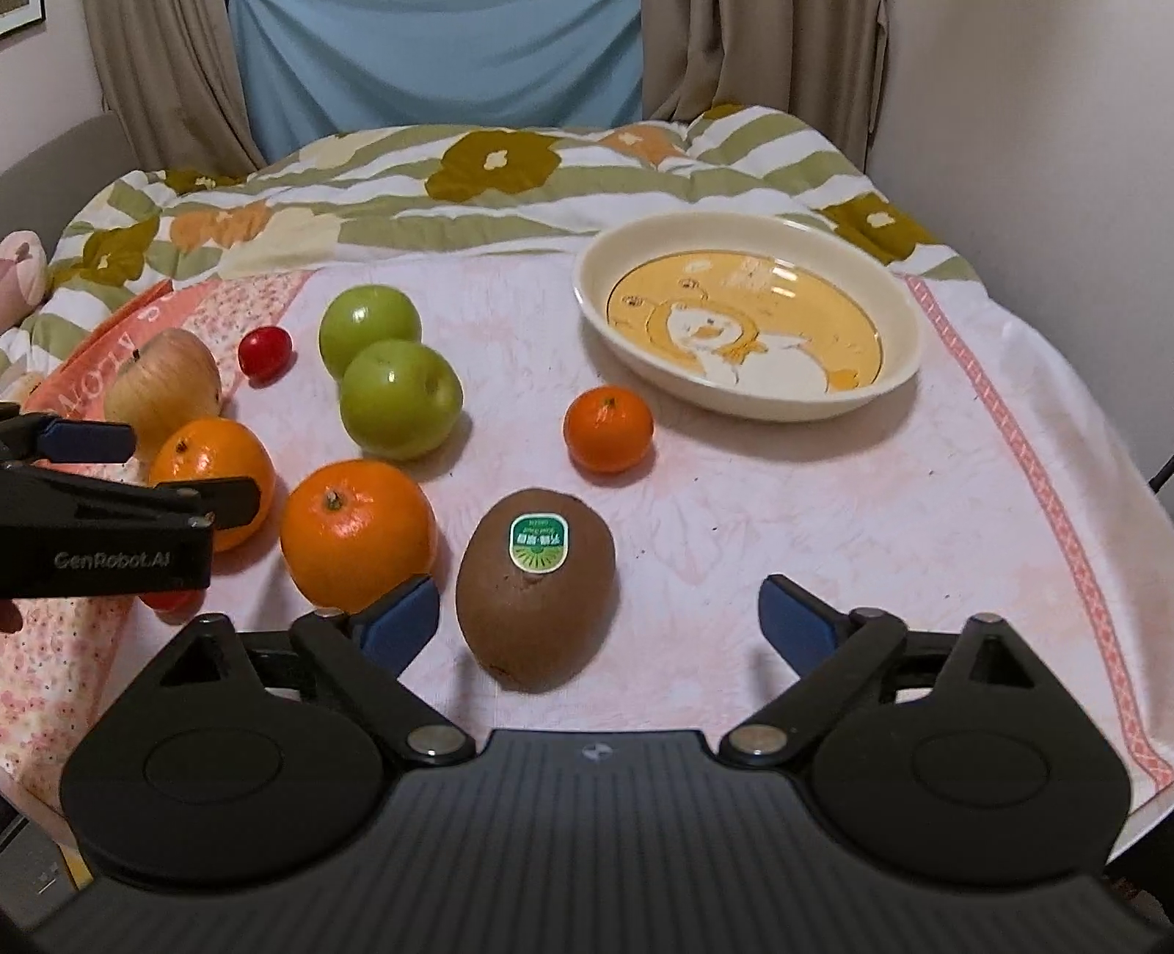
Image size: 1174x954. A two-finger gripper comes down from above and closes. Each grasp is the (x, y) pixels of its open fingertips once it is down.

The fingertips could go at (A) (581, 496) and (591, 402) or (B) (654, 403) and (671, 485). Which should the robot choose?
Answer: A

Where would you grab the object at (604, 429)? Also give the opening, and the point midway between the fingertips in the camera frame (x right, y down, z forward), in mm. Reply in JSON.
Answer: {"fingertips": [[550, 448], [664, 454]], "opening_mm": 49, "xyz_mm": [6, 0, 233]}

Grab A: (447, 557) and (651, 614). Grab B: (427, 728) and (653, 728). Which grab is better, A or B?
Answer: A

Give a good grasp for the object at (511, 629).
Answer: [[453, 566], [633, 633]]

